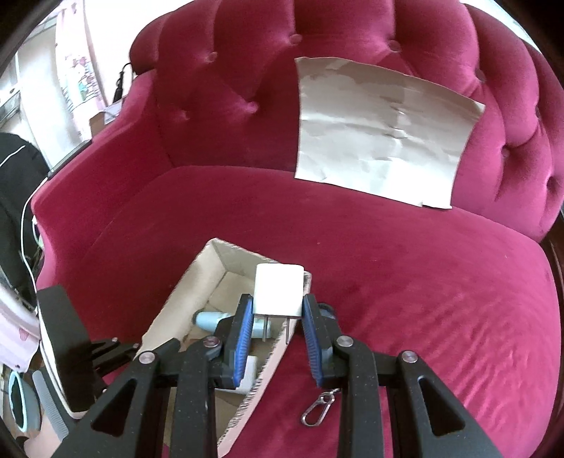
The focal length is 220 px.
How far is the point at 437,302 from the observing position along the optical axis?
22.2 centimetres

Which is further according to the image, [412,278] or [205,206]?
[205,206]

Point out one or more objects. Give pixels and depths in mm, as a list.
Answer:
- small white plug adapter [279,296]: 115 mm
- metal keychain clasp [317,412]: 174 mm

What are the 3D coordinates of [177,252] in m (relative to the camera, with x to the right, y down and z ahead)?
(-0.162, 0.013, 0.321)

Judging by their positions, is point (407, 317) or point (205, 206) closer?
point (407, 317)

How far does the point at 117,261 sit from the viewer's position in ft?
1.06

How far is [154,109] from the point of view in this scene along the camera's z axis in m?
0.43

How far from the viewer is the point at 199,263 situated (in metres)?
0.23

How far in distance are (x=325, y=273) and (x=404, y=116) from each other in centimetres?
28.0

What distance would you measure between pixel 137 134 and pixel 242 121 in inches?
11.20

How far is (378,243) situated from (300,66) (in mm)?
294

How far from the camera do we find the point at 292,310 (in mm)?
111

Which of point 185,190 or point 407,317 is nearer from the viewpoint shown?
point 407,317

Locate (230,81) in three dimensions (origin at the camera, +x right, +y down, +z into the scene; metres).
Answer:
(-0.099, -0.331, 0.341)

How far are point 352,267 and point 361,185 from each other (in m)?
0.17

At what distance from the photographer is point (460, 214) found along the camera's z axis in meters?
0.30

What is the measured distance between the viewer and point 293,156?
0.40 m

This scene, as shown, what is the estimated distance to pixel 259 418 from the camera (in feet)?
0.58
